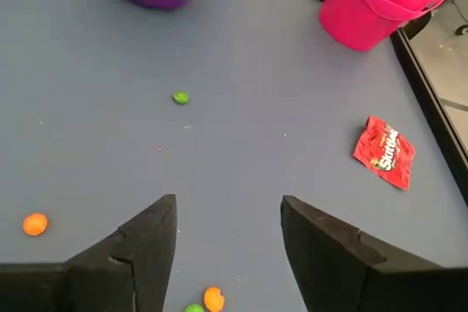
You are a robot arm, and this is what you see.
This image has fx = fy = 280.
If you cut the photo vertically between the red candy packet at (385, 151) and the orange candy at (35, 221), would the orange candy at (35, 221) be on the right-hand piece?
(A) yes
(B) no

B

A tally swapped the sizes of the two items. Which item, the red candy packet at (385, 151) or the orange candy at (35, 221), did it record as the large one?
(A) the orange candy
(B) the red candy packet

A

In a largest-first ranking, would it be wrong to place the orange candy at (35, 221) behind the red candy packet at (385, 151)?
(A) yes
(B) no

B

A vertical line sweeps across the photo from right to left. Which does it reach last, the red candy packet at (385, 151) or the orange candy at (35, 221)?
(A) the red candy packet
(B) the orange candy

B

